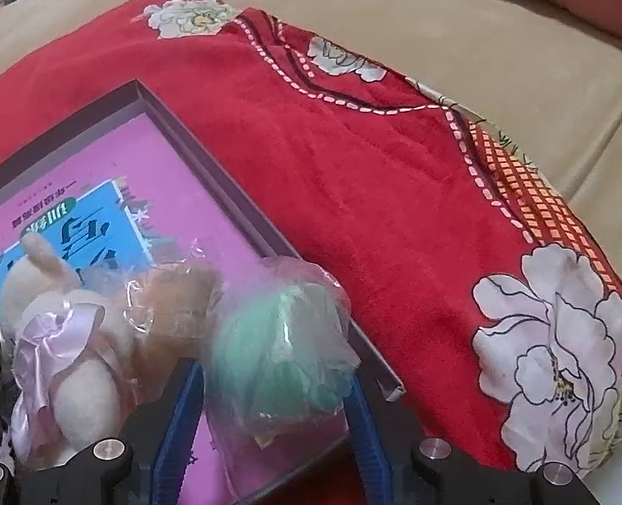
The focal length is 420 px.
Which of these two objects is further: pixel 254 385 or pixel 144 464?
pixel 254 385

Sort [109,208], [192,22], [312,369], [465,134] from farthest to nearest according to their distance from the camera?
[192,22], [109,208], [465,134], [312,369]

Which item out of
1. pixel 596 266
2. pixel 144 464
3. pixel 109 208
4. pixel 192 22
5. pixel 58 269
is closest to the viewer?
pixel 144 464

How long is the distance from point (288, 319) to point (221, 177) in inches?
4.85

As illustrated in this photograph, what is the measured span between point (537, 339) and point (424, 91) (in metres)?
0.16

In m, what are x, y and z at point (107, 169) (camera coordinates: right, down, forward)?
(-0.144, -0.060, 0.267)

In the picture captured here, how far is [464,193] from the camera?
20.2 centimetres

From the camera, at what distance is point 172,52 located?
13.22 inches

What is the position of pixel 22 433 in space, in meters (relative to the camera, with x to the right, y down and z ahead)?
(-0.088, 0.056, 0.097)

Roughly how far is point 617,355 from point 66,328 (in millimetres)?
219

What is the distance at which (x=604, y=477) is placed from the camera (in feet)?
0.56

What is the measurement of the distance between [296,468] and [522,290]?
0.384 ft

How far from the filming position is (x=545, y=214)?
0.18 metres

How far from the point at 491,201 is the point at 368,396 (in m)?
0.14

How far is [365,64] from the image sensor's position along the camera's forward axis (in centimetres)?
27.1

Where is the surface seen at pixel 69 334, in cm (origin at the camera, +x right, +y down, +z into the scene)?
(-7.0, 2.4, 10.5)

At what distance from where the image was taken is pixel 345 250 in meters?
0.18

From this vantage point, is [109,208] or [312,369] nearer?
[312,369]

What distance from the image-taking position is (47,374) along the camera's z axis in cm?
9.6

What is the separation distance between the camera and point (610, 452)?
16.6 cm

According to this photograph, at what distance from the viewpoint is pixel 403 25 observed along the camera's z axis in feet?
1.12

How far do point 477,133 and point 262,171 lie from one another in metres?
0.12

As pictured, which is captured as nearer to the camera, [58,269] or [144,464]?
[144,464]
